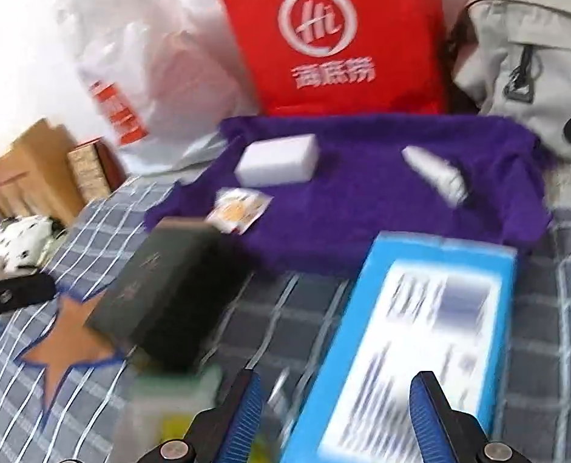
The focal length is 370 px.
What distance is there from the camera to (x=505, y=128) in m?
0.31

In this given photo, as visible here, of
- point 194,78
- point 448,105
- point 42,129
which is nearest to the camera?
point 448,105

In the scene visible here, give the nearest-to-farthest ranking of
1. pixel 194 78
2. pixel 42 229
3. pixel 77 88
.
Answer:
pixel 194 78
pixel 77 88
pixel 42 229

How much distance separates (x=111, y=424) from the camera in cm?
25.4

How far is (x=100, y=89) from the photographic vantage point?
0.43m

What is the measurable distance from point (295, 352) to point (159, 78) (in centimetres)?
35.7

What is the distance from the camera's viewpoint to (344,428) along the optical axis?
149 mm

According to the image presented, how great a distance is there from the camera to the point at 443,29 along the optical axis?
14.69 inches

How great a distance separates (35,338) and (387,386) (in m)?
0.42

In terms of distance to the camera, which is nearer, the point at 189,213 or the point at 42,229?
the point at 189,213

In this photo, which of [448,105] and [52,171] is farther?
[52,171]

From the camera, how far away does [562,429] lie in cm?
14.7

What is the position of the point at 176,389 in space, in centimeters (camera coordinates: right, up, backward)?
(-8.7, -11.8, -26.1)

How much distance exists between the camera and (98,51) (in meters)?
0.39

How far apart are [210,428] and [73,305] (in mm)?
389

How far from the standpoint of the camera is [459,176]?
289 millimetres

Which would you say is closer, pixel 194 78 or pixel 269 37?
pixel 269 37

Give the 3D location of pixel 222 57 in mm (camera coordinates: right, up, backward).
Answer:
(-104, 275, -539)

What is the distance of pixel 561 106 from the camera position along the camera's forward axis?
0.898ft

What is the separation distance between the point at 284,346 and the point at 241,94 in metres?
0.36

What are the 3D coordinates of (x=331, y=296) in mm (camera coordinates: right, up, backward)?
(35, -49, -279)

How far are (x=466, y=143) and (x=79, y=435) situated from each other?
462 millimetres

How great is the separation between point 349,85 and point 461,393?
350mm
